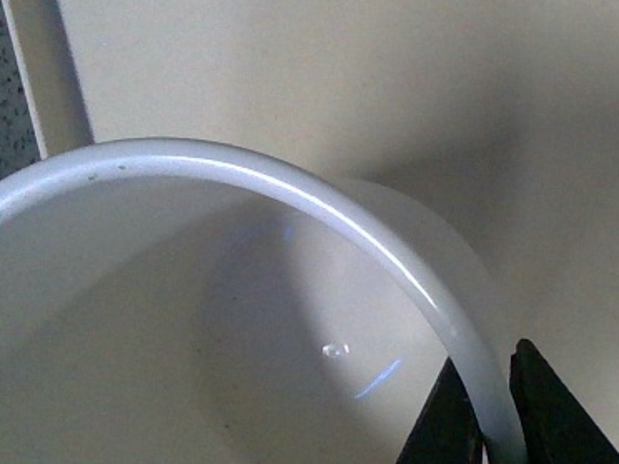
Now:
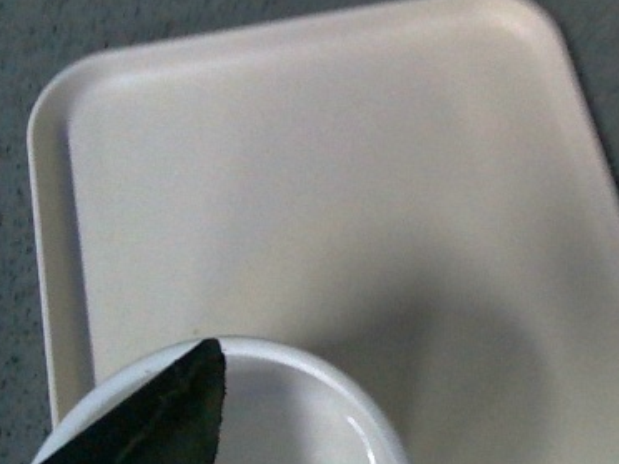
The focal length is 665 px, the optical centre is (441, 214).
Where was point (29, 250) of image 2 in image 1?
[21, 89]
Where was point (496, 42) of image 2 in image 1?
out of view
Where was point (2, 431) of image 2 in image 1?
hidden
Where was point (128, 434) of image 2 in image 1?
on the gripper
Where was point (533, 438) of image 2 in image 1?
out of view
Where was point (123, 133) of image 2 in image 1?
out of view
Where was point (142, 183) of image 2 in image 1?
out of view
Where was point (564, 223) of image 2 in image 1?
out of view
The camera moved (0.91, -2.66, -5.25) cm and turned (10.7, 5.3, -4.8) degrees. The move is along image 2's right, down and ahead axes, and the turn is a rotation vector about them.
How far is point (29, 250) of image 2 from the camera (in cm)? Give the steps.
Match in image 1: (21, 89)
Lens distortion: small
Corrected for the turn = (21, 89) rotated by (-10.7, -5.3, 4.8) degrees = (-52, 172)
Shift in x = -52 - 29 = -81 px
Pixels from centre = -52 - 441 = -493 px
Depth = (focal length · move right - pixels from centre · move ahead) / shift = (665 · 0.91 - (-493) · (-5.25)) / (-81) = (605.15 - 2588.25) / (-81) = -1983.1 / (-81) = 24.5 cm
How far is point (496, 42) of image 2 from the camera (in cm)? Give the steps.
Match in image 1: out of view, so can't triangulate
Depth ≈ 29.9 cm
